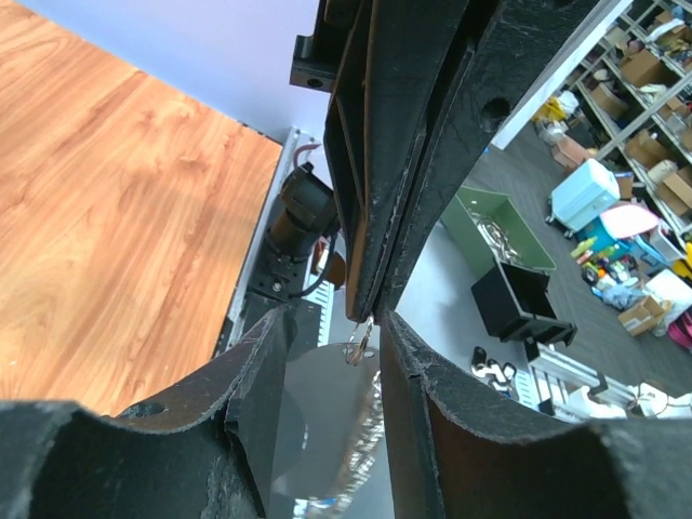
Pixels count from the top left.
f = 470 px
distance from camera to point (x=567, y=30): 0.11 meters
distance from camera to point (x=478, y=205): 1.00 meters
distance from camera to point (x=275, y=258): 0.63 meters
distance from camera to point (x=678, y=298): 3.31 meters
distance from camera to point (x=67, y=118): 0.60 meters
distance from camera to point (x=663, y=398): 0.85 meters
